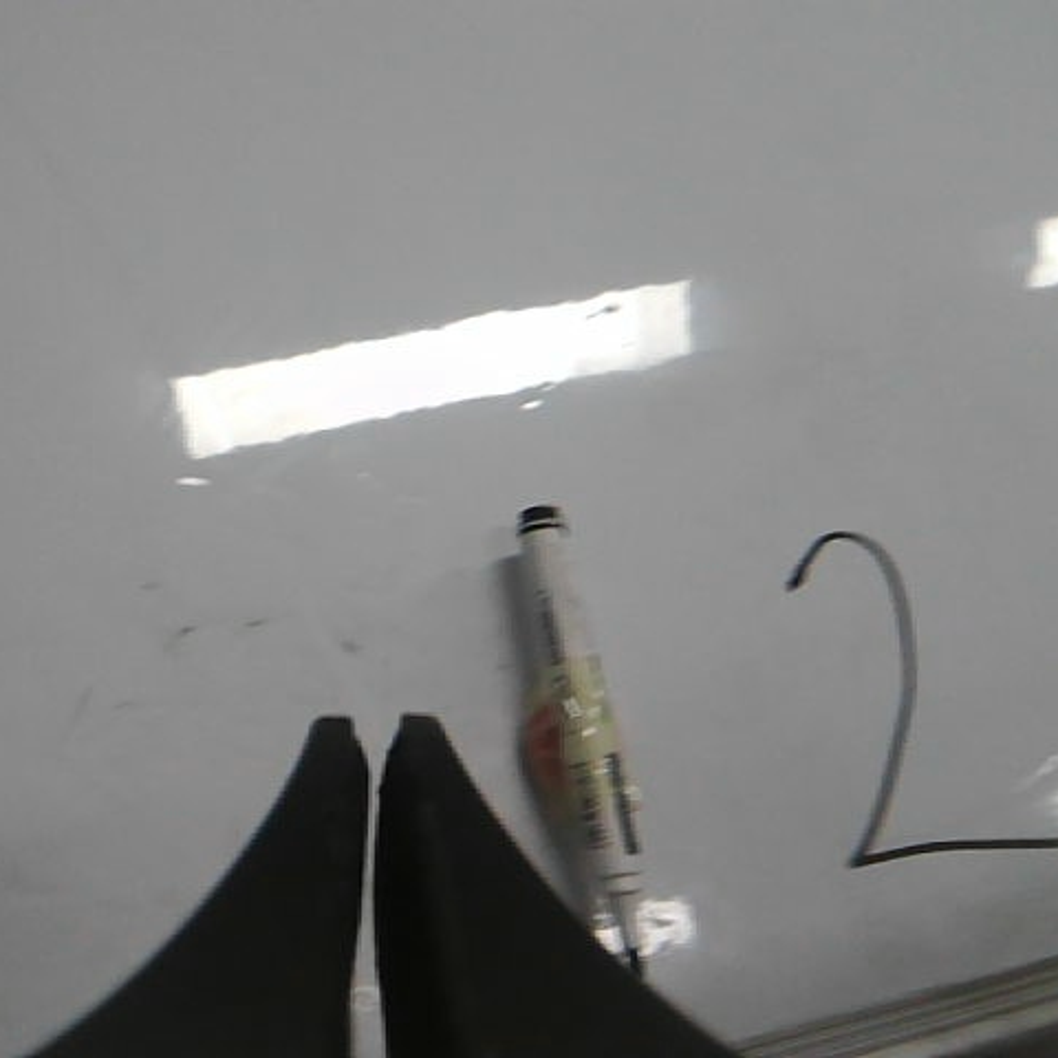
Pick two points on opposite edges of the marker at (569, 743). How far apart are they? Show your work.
Actual size ≈ 2.7 cm
Opposite edges: (527, 754), (617, 731)
Apparent size = √((617 - 527)² + (754 - 731)²) = 93 px
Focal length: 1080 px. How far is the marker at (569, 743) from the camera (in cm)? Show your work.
Distance = focal length × actual size / apparent size = 1080 × 2.7 / 93 = 31.4 cm
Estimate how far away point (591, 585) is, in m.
0.358
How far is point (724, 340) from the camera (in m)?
0.399
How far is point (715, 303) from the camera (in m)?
0.404
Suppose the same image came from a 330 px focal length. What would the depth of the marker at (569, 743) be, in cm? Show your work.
Distance = focal length × actual size / apparent size = 330 × 2.7 / 93 = 9.6 cm
